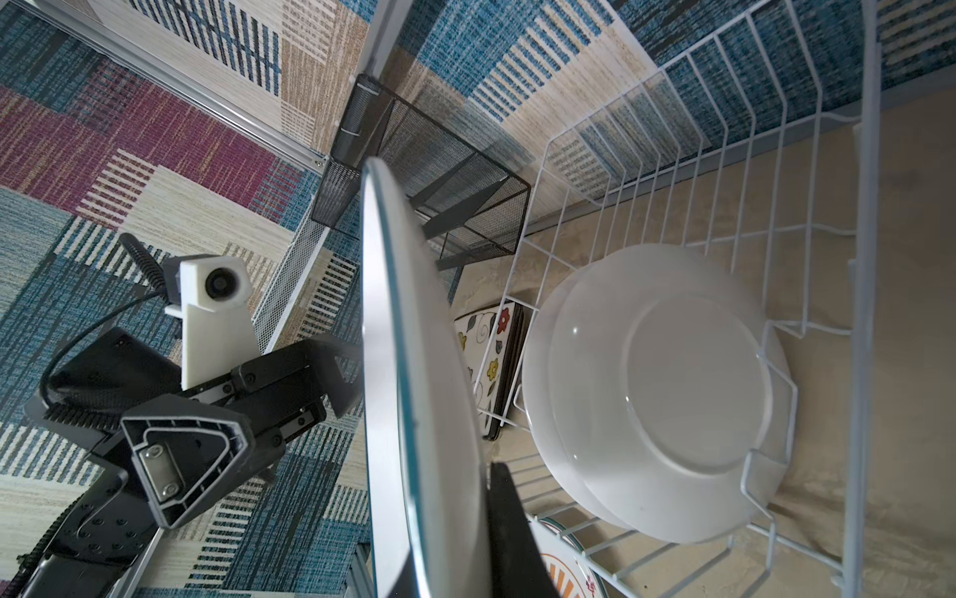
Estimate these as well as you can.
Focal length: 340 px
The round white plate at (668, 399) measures 6.0 inches across.
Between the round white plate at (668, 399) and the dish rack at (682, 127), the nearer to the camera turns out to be the round white plate.
